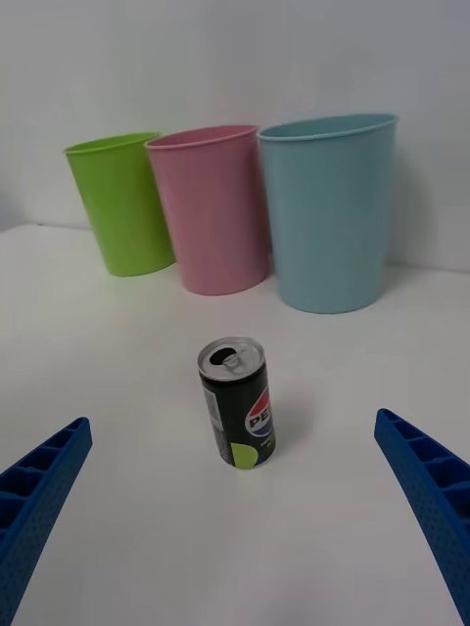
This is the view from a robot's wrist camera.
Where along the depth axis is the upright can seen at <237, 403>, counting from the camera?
It's 285 mm away.
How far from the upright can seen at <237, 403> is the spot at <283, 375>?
Around 144 mm, point to point.
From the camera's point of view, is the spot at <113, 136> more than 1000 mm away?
No.
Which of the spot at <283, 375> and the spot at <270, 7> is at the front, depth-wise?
the spot at <283, 375>
